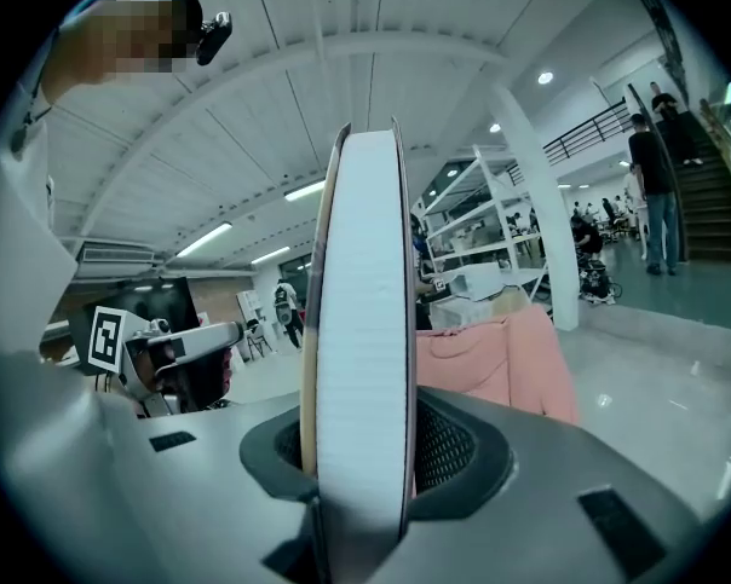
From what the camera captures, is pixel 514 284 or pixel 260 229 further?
pixel 260 229

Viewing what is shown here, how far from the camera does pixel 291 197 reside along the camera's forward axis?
230.4 cm

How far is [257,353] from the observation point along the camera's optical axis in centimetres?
431.9

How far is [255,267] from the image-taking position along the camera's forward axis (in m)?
5.36

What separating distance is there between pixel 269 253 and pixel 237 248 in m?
0.83

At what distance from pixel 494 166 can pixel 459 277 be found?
128.5 centimetres

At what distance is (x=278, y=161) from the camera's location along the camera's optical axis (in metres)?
1.93

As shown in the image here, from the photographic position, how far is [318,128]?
1.62m

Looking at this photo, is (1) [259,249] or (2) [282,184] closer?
(2) [282,184]

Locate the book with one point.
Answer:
(363, 350)

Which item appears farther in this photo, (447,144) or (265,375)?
(265,375)

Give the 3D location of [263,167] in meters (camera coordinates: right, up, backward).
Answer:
(-1.320, 1.587, -1.916)

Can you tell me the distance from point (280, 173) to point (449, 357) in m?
2.88

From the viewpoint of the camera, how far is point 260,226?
3.54 m

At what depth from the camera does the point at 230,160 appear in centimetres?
154.4

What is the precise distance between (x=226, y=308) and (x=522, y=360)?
19.319 feet

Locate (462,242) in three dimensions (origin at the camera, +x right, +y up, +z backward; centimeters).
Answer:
(157.2, 81.3, -267.5)

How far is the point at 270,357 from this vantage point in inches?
156.27
